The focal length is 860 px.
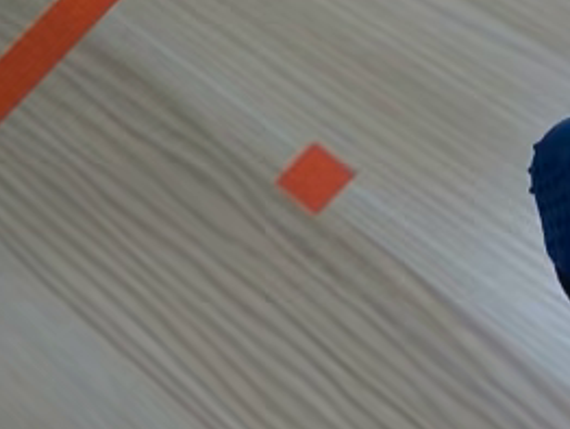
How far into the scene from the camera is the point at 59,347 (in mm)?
291

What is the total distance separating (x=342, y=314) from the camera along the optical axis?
0.941 feet

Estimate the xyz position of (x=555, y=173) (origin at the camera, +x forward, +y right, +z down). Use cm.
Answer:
(10.9, 3.5, -0.5)

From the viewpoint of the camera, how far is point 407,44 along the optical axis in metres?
0.31

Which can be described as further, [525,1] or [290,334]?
[525,1]

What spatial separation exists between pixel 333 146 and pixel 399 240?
0.04 metres

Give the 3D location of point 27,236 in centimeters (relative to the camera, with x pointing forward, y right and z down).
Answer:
(30.3, -9.1, 0.7)

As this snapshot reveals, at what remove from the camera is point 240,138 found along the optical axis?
308mm

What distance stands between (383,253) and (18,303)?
126 millimetres

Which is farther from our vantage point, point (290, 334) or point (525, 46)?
point (525, 46)

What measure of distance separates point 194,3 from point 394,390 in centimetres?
16.2

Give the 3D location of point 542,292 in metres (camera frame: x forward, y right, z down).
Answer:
(0.284, 0.085, 0.025)

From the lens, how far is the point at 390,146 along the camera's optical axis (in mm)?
303

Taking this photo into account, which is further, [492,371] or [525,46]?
[525,46]

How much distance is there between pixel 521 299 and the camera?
0.931ft

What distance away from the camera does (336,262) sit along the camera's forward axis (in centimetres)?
29.2

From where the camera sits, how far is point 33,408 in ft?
0.94

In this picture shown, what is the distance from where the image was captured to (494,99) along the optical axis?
0.30m

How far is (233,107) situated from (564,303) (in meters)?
0.13

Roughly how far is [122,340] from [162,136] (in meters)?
0.07

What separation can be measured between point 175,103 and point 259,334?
0.09 meters
